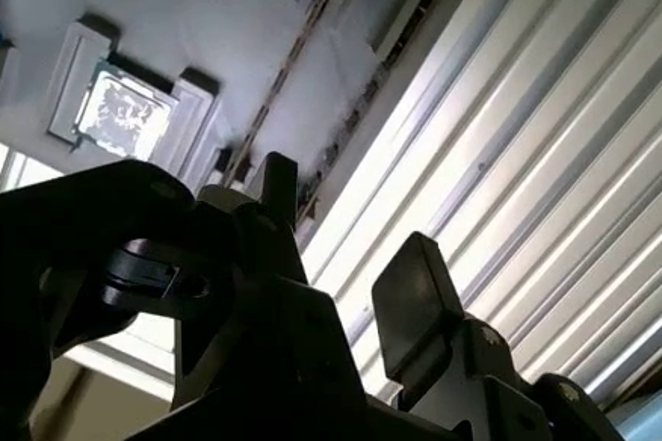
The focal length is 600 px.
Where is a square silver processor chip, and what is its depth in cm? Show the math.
Pixel: (124, 120)
Opposite edges: (87, 97), (163, 135)
Apparent size = √((163 − 87)² + (135 − 97)²) = 85 px
Actual size ≈ 3.5 cm
Depth = focal length × actual size ÷ apparent size = 600 × 3.5 ÷ 85 = 24.7 cm
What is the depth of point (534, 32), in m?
0.259
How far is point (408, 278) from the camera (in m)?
0.143
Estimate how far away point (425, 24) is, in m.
0.232
